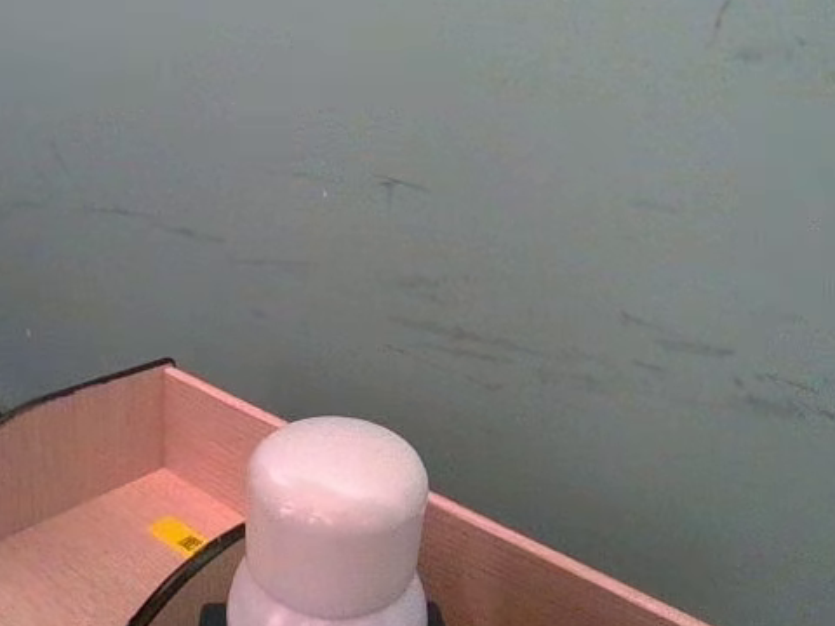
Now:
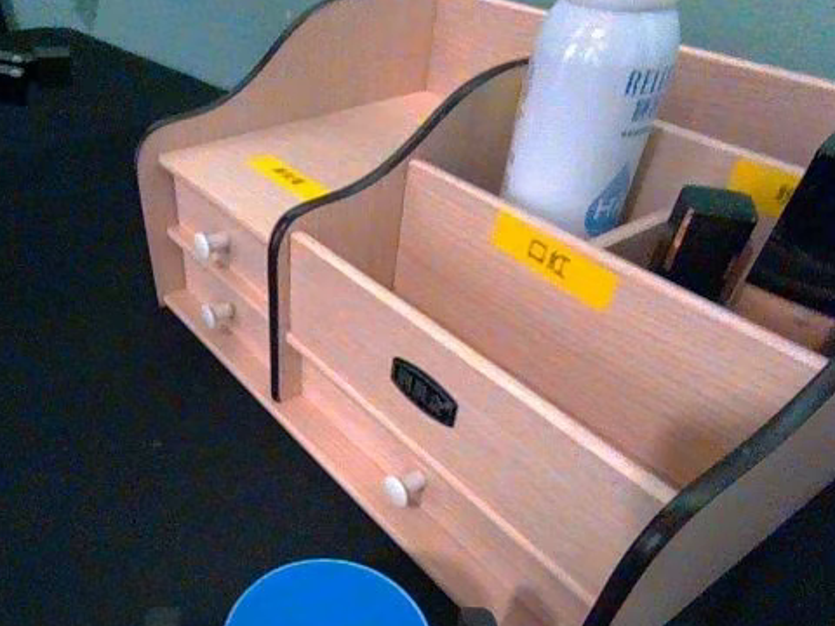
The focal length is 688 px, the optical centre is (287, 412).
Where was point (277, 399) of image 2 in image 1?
out of view
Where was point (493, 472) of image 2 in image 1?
out of view
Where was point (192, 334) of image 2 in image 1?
out of view
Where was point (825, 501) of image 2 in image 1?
out of view
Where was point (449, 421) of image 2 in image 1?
out of view
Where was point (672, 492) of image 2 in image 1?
out of view
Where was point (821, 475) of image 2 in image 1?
out of view
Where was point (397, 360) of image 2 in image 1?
out of view
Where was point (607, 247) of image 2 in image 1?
out of view
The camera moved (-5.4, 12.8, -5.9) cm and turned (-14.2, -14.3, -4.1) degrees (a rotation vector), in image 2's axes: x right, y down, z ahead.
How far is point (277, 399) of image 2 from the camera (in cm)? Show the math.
Match in image 1: out of view, so can't triangulate
Depth ≈ 30.7 cm
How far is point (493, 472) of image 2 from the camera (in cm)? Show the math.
Match in image 1: out of view, so can't triangulate
Depth ≈ 20.8 cm
